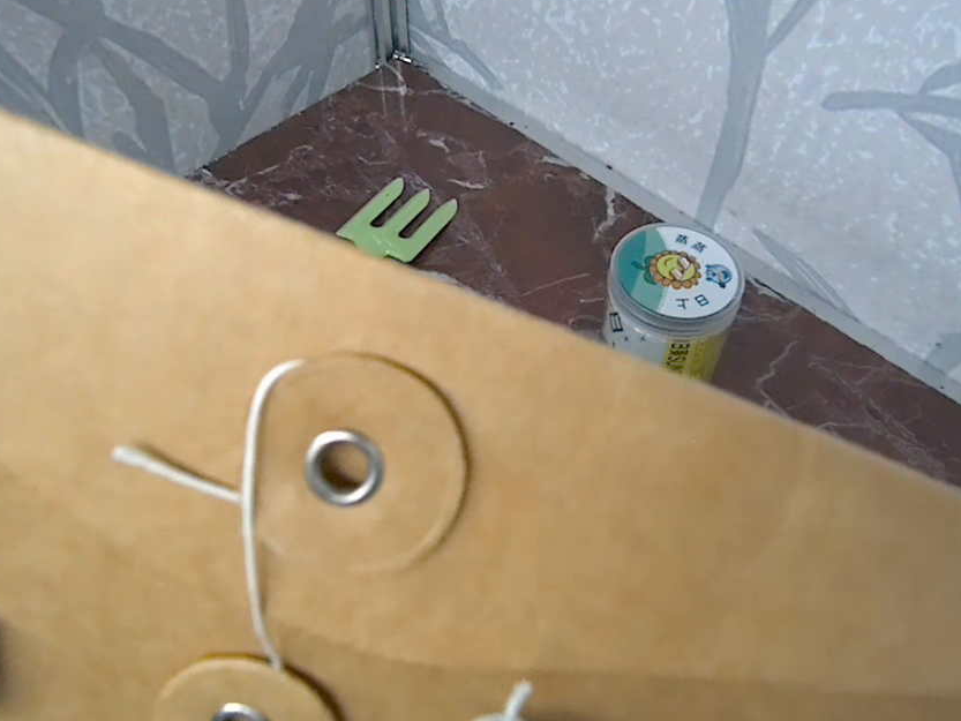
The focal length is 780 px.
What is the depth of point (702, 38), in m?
0.586
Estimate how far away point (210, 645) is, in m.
0.095
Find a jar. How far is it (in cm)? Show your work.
Position in the image: (675, 273)
Edge pixels: (611, 271), (733, 319)
Span in the image = √((733 − 611)² + (319 − 271)²) = 131 px
Physical span ≈ 7.9 cm
Distance from the camera = focal length × physical span / span in the image = 780 × 7.9 / 131 = 47.0 cm
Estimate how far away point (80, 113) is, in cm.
65.6
